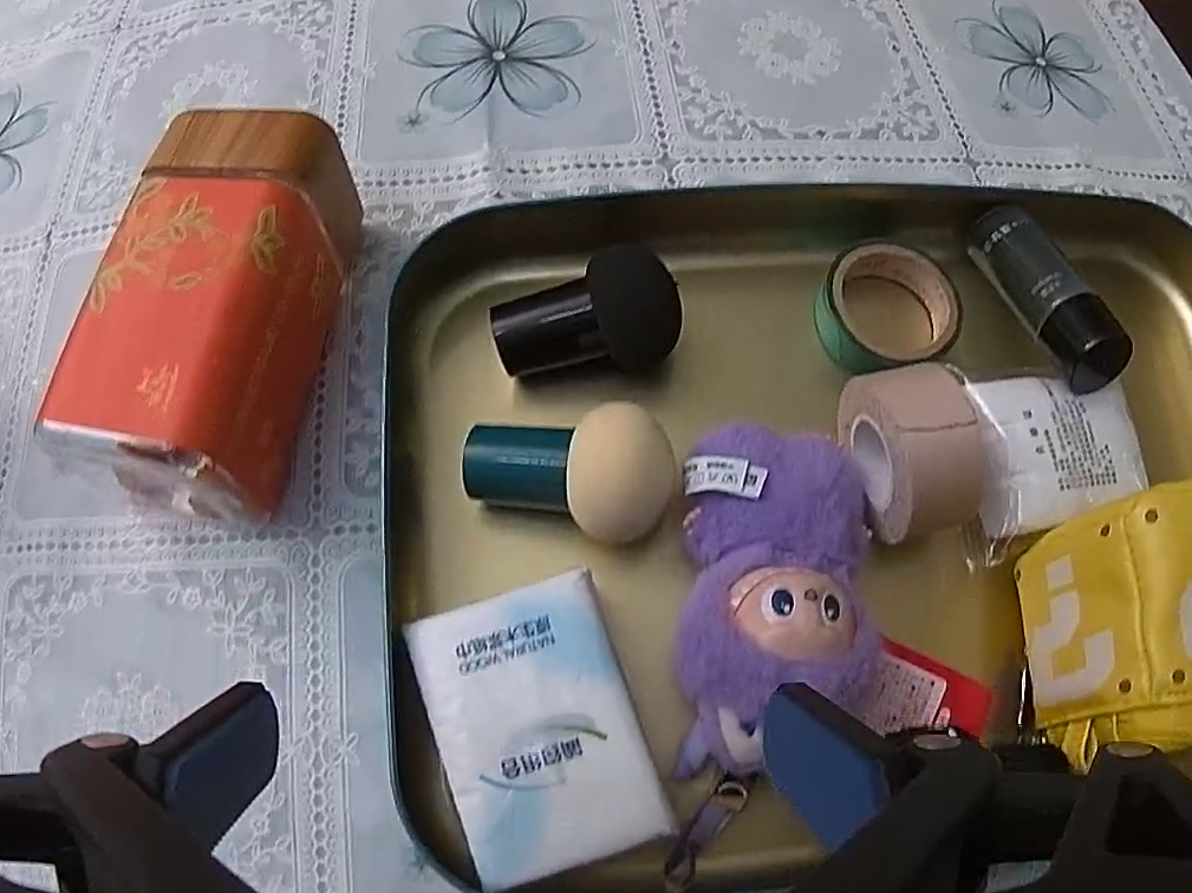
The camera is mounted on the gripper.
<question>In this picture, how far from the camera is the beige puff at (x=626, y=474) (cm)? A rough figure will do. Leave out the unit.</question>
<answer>23</answer>
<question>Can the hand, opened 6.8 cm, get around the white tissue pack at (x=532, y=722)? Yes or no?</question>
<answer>yes</answer>
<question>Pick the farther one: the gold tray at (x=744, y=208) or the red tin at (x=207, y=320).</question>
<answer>gold tray</answer>
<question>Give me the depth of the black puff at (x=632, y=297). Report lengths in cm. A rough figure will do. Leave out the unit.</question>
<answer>25</answer>
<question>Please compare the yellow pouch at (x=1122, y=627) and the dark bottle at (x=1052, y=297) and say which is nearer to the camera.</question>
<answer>yellow pouch</answer>
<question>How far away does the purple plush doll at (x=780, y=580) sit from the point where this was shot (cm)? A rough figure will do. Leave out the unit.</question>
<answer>22</answer>
